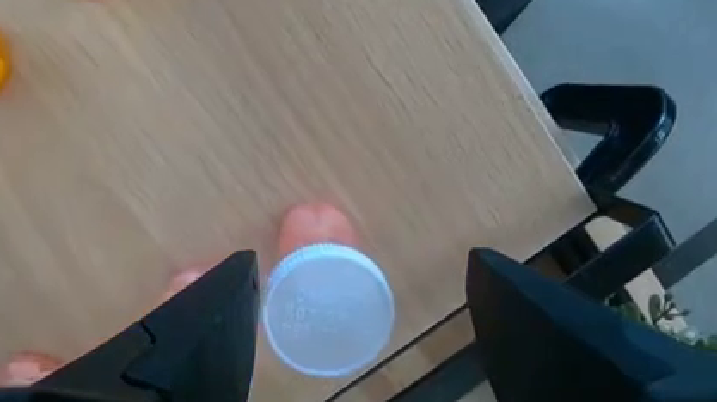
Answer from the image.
Measured from the camera, the white-capped salmon bottle at pixel (329,308) is 14.8 cm away.
Measured from the camera, pixel (40,322) is 16.8 cm away.
In this image, the depth of pixel (260,191) is roughly 16.9 cm.
The distance between the camera and pixel (31,289) comes out to 16.6 cm.
